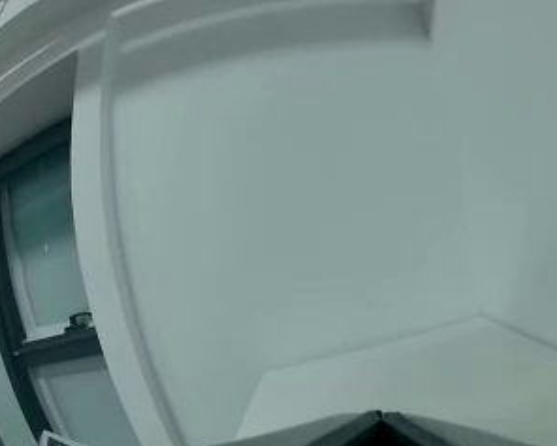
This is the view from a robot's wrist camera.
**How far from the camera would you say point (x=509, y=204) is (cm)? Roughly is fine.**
The camera is 45 cm from point (x=509, y=204).

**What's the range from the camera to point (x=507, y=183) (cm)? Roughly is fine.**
Roughly 45 cm from the viewpoint.

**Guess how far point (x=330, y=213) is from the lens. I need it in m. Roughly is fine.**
0.70 m, roughly.

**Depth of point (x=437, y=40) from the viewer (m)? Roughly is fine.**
That's 0.66 m.

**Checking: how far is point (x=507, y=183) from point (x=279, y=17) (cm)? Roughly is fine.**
~76 cm

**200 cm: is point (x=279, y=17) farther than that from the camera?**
no

